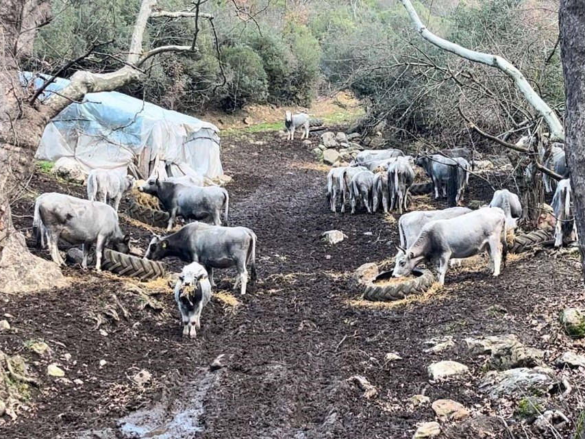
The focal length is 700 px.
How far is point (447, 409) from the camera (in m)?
6.309
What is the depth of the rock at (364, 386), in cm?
709.0
